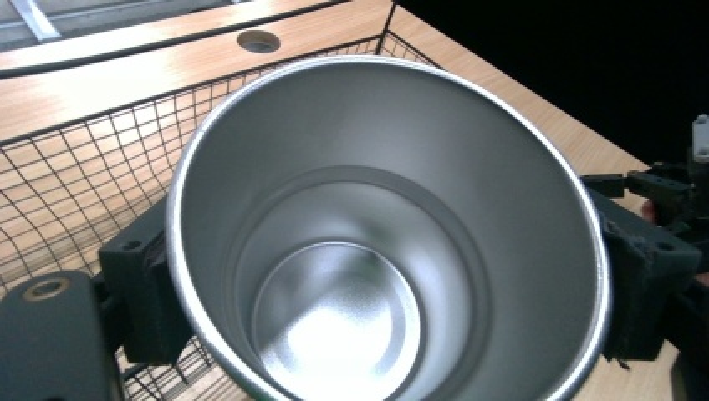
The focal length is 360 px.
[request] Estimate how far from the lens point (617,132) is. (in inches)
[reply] About 27.1 in.
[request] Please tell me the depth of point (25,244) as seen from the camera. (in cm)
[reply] About 23.6 cm.
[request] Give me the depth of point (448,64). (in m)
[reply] About 0.480 m.
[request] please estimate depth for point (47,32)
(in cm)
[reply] About 140.7 cm.
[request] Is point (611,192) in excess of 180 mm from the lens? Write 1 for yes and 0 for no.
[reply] 1
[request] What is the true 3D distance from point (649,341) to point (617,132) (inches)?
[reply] About 30.7 in.
